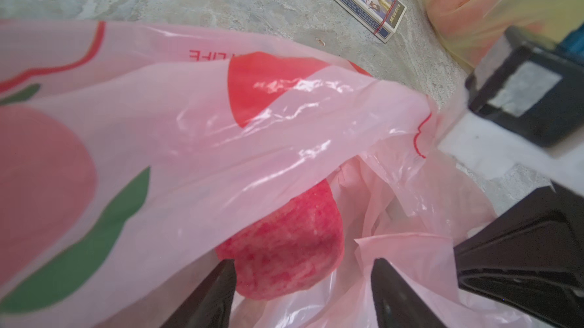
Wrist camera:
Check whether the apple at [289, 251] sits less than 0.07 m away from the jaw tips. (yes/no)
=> Yes
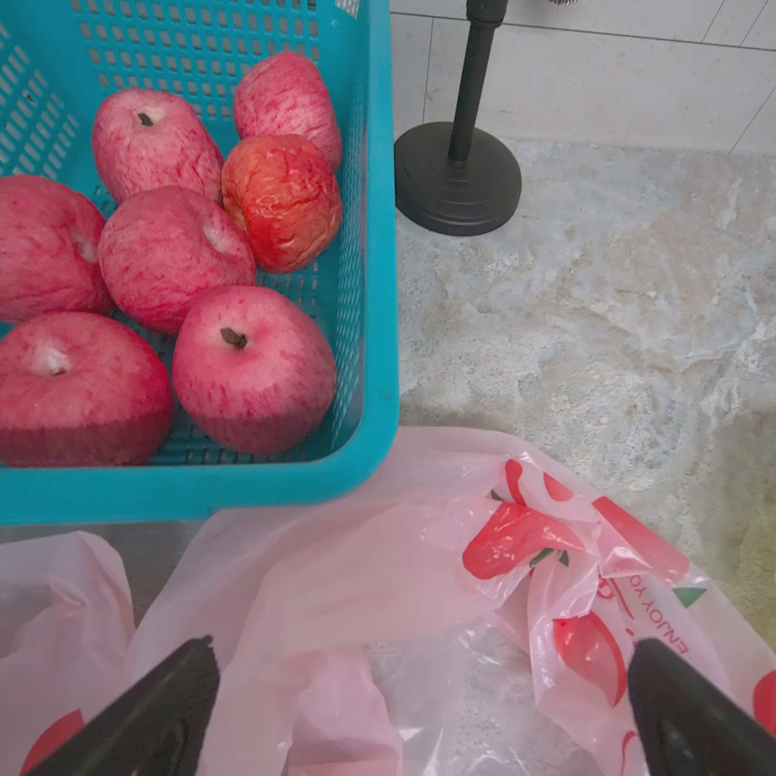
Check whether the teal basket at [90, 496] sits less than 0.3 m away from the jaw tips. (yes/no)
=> Yes
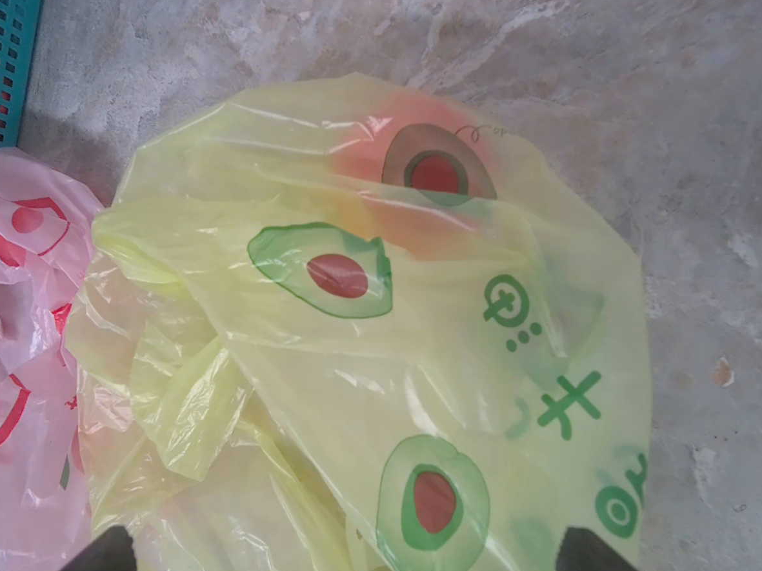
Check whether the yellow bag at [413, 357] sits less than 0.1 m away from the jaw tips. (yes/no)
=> Yes
